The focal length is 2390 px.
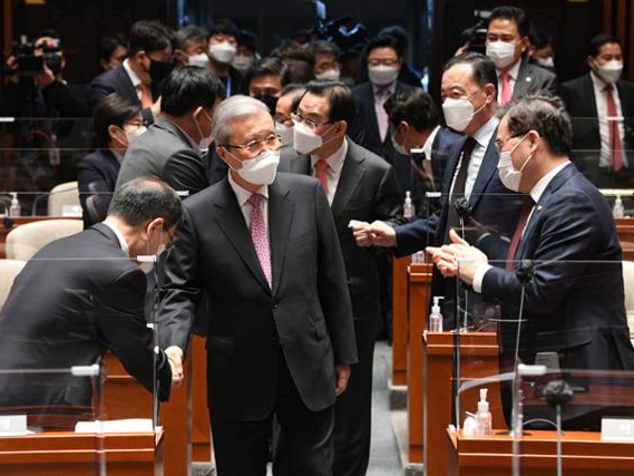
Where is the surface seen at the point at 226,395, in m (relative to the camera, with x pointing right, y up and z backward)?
(-0.26, -0.46, -6.98)

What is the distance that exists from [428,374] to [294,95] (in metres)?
2.51

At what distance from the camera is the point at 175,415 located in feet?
26.8

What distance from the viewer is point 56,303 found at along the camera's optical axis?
20.3ft

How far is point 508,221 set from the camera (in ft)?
24.0

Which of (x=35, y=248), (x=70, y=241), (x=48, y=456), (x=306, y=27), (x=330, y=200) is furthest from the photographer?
(x=306, y=27)

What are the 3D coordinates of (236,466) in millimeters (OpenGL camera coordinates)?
(-235, -668, -6995)

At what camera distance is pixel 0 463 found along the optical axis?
573cm

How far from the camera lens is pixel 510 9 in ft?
40.9

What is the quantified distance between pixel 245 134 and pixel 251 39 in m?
10.5

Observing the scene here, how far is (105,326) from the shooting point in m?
6.06

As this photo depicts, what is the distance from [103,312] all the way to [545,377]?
119cm

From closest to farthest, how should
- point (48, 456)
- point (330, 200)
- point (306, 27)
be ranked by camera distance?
1. point (48, 456)
2. point (330, 200)
3. point (306, 27)

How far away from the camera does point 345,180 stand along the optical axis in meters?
8.94

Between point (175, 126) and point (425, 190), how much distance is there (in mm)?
1950

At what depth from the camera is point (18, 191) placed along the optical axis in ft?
42.3

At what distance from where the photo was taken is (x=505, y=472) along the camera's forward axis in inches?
245

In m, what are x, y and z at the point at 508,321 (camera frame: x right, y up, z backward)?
(0.50, -0.22, -6.22)

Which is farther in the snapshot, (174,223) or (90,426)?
(174,223)

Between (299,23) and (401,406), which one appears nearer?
(401,406)

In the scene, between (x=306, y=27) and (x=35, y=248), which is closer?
(x=35, y=248)

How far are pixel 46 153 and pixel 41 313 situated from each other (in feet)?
22.6

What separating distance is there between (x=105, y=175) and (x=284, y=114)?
882 mm
